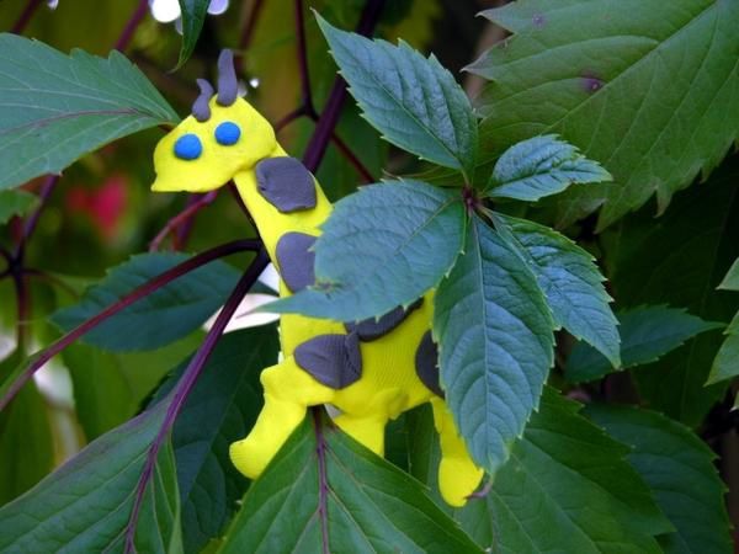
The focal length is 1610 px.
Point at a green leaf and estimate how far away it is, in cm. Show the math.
Location: (490, 345)
Opposite edges: (483, 222), (493, 473)
Apparent size = sqrt((493 - 483)^2 + (473 - 222)^2) = 251 px
True size: about 5.4 cm
Distance from the camera = focal length * true size / apparent size = 1610 * 5.4 / 251 = 34.6 cm
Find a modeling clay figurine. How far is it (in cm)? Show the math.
Location: (308, 342)
Opposite edges: (201, 80), (456, 505)
Apparent size = sqrt((456 - 201)^2 + (505 - 80)^2) = 496 px
True size: about 11.6 cm
Distance from the camera = focal length * true size / apparent size = 1610 * 11.6 / 496 = 37.7 cm
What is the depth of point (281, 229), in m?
0.377
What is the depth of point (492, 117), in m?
0.417
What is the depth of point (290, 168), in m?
0.381
